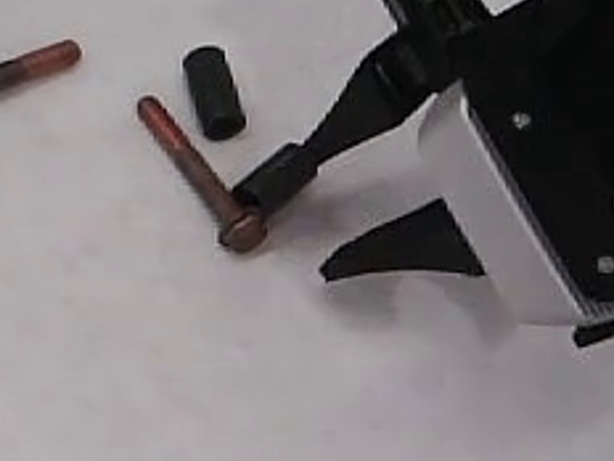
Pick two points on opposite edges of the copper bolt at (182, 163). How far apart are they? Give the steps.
Real span ≈ 7.3 cm
Edge pixels: (137, 113), (258, 247)
Span in the image = √((258 - 137)² + (247 - 113)²) = 181 px
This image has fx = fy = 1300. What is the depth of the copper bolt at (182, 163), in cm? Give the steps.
Distance from the camera = focal length · real span / span in the image = 1300 · 7.3 / 181 = 52.4 cm
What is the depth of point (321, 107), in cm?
55.0
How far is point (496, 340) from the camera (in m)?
0.52
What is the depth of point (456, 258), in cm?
44.5
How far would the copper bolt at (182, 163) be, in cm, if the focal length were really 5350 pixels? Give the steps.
Distance from the camera = focal length · real span / span in the image = 5350 · 7.3 / 181 = 215.8 cm
